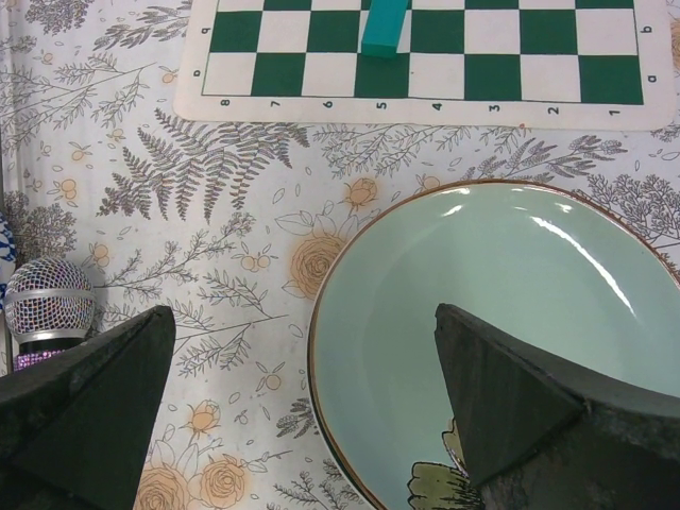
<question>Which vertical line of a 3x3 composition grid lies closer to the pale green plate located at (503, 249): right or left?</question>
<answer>right</answer>
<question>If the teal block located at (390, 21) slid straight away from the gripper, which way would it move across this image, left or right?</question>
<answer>right</answer>
